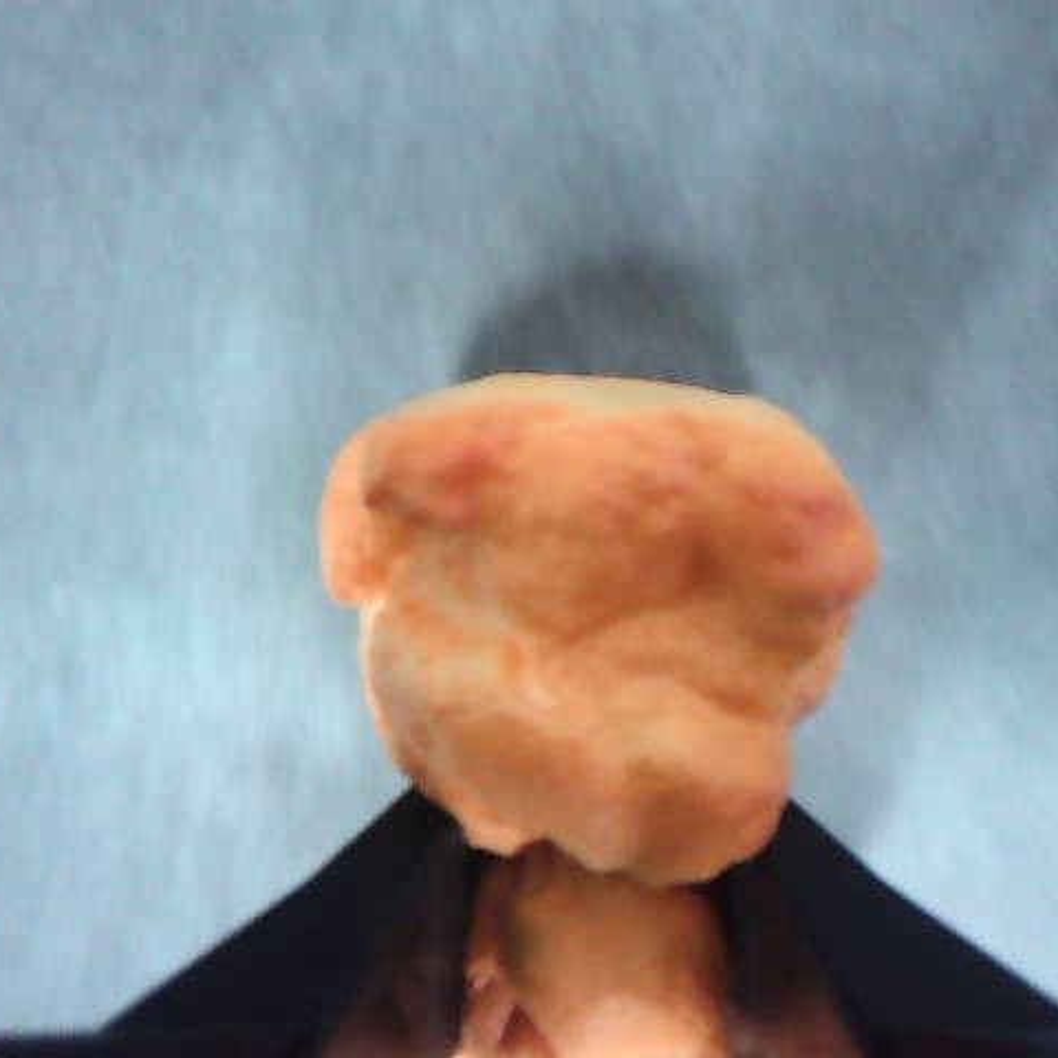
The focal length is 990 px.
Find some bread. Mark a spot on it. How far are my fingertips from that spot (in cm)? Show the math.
Where the fingertips would meet: pixel (594, 764), depth ≈ 12.3 cm
Bread: pixel (605, 574), depth ≈ 8.4 cm
Forward = object depth - fingertip depth = 8.4 - 12.3 = -3.9 cm
Right of the fingertips ≈ 0.1 cm
Down from the fingertips ≈ -2.6 cm
Total distance = sqrt(forward^2 + right^2 + down^2) = sqrt((-3.9)^2 + 0.1^2 + (-2.6)^2) = 4.7 cm
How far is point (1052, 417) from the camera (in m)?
0.123
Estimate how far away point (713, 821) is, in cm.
8.1
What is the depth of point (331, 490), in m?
0.094
